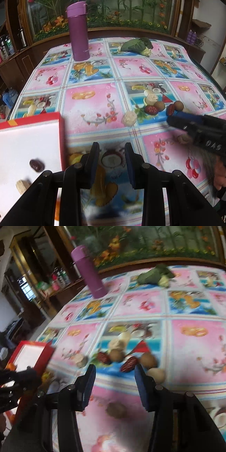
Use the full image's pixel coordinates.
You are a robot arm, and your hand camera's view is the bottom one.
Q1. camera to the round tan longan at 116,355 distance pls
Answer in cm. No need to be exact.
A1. It's roughly 16 centimeters from the lens.

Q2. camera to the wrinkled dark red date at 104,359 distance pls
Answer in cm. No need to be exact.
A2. It's roughly 17 centimeters from the lens.

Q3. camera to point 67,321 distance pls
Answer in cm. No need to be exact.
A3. It's roughly 36 centimeters from the lens.

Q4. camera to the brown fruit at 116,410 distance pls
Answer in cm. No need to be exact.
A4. It's roughly 11 centimeters from the lens.

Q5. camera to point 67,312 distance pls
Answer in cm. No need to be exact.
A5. It's roughly 42 centimeters from the lens.

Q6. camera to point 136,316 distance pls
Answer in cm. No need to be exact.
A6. It's roughly 23 centimeters from the lens.

